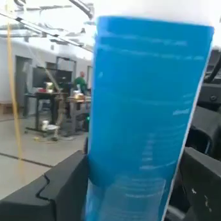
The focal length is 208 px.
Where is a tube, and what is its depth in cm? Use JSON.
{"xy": [143, 115], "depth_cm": 7.5}
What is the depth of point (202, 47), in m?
0.070
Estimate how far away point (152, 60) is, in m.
0.068
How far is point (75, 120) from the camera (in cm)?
496.6
